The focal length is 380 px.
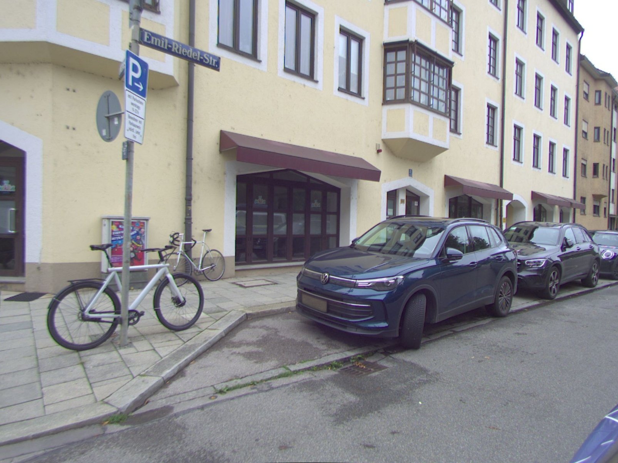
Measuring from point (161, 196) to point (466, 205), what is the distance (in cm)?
1468

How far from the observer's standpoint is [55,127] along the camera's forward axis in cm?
659

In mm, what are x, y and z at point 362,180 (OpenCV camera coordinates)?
(1683, -1519, 11926)

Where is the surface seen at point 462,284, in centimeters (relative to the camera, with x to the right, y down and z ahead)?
(218, 73, 547)

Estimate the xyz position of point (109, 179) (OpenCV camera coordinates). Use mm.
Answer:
(-3750, -930, 7189)

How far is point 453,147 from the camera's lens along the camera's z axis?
51.2 ft

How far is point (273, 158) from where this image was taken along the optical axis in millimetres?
8658

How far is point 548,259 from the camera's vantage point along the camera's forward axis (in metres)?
8.06

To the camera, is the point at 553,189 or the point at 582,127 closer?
the point at 553,189

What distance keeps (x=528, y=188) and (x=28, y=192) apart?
22.3m

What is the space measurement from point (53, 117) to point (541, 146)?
24212mm

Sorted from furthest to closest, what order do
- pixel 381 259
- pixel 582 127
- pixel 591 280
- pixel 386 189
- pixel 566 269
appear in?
1. pixel 582 127
2. pixel 386 189
3. pixel 591 280
4. pixel 566 269
5. pixel 381 259

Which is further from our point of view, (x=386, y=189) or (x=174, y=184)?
(x=386, y=189)

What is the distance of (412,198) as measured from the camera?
14439 millimetres

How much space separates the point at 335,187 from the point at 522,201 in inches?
560

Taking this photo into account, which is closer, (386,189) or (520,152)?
(386,189)

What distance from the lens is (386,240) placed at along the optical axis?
6841 millimetres

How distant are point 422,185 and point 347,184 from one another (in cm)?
399

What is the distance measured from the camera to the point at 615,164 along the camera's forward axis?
3498 centimetres

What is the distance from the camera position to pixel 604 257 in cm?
1037

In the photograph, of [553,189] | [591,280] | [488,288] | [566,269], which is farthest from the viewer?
[553,189]

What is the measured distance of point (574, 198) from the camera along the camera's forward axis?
24.9 meters

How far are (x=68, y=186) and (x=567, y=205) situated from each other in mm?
29161
